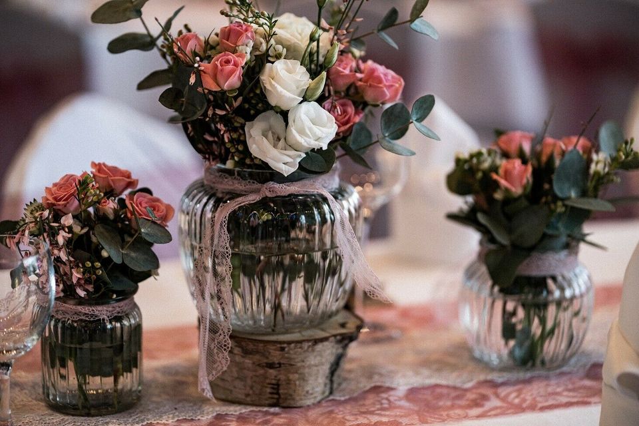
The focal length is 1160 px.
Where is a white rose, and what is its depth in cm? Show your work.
Location: (271, 142)
Opposite edges: (255, 118), (292, 172)
Size in pixels = √((292 - 255)² + (172 - 118)²) = 65 px
Physical size ≈ 5.2 cm
Distance from the camera = focal length · physical size / size in pixels = 1160 · 5.2 / 65 = 92.8 cm
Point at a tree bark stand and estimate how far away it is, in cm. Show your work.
Location: (287, 364)
Opposite edges: (213, 391), (360, 329)
Size in pixels = √((360 - 213)² + (391 - 329)²) = 160 px
Physical size ≈ 13.8 cm
Distance from the camera = focal length · physical size / size in pixels = 1160 · 13.8 / 160 = 100.0 cm
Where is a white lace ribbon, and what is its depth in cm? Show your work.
Location: (222, 267)
Opposite edges: (198, 385), (336, 171)
Size in pixels = √((336 - 198)² + (385 - 171)²) = 255 px
Physical size ≈ 21.5 cm
Distance from the camera = focal length · physical size / size in pixels = 1160 · 21.5 / 255 = 97.8 cm
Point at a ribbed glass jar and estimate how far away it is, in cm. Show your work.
Location: (275, 253)
Opposite edges: (183, 197), (347, 298)
Size in pixels = √((347 - 183)² + (298 - 197)²) = 193 px
Physical size ≈ 16.3 cm
Distance from the camera = focal length · physical size / size in pixels = 1160 · 16.3 / 193 = 98.0 cm
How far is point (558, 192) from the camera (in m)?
1.059
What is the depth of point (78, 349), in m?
0.947
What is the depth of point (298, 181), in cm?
98.2
